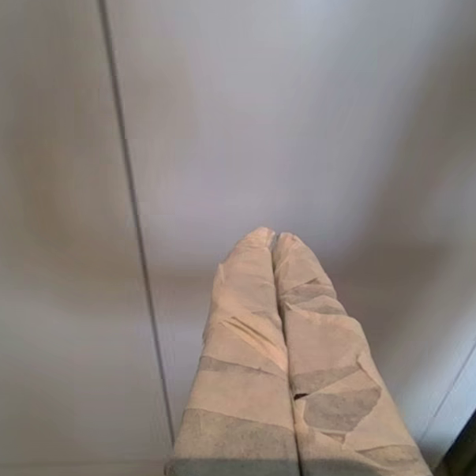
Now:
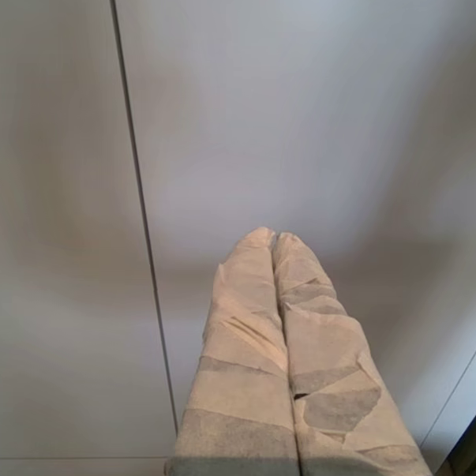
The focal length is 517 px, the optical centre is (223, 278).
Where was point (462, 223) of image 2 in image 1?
[455, 225]
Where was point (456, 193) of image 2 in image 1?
[450, 194]
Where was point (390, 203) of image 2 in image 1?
[384, 205]
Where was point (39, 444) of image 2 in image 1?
[34, 451]
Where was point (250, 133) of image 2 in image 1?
[244, 137]
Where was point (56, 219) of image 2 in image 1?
[49, 224]
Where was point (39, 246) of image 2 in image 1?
[32, 252]
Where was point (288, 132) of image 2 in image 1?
[281, 135]
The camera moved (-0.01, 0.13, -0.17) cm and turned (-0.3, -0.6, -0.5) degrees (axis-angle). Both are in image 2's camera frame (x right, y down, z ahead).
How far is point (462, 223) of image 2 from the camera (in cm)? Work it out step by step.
Match in image 1: (455, 225)
Lens distortion: small
Corrected for the turn = (455, 225) rotated by (0.3, 0.6, 0.5) degrees = (462, 224)
Shift in y = 224 - 223 = 1 px, too small to triangulate
Depth ≈ 57.0 cm
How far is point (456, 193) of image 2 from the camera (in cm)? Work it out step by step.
Match in image 1: (450, 194)
Lens distortion: small
Corrected for the turn = (450, 194) rotated by (0.3, 0.6, 0.5) degrees = (457, 193)
Shift in x = 457 - 456 = 1 px, too small to triangulate
Depth ≈ 54.0 cm
